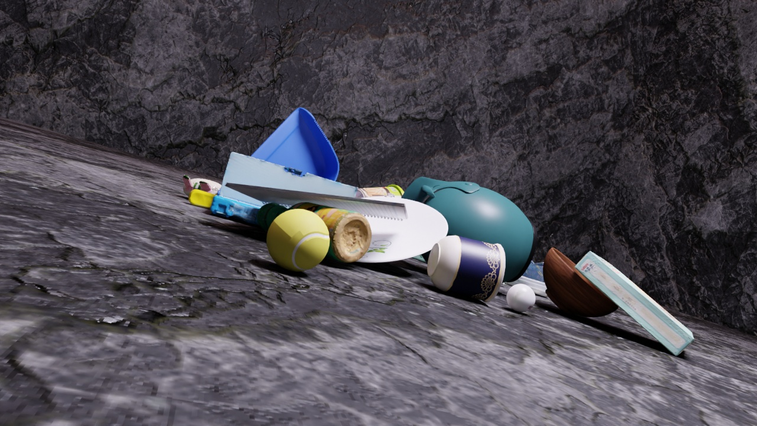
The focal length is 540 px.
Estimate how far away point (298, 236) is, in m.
0.534
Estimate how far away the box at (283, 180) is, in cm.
95.3
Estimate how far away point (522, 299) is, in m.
0.758
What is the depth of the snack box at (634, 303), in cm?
89.2
